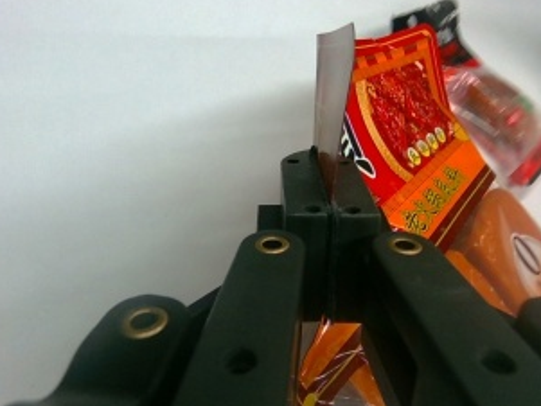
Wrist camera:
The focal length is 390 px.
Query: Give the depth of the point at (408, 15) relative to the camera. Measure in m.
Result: 0.300 m
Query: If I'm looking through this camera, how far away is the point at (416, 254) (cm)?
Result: 7.4 cm
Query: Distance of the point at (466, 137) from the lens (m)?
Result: 0.192 m
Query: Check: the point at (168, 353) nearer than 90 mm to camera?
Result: Yes
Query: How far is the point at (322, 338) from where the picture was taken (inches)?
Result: 4.3 in
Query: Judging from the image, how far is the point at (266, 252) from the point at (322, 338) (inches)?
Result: 1.8 in
